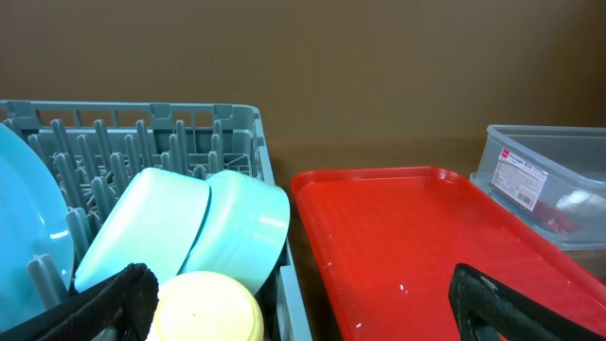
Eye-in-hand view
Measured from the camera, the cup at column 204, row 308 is 0.143 metres away.
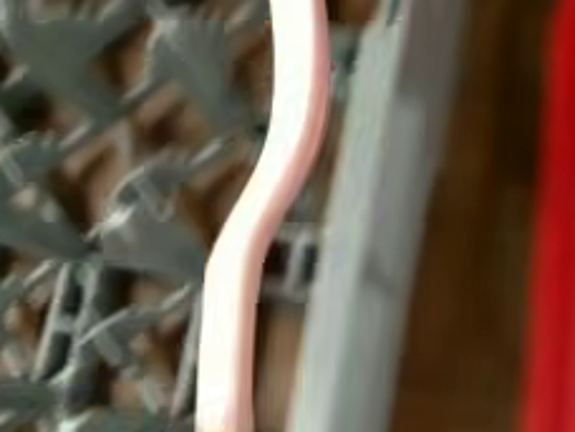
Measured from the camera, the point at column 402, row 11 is 0.194 metres away.
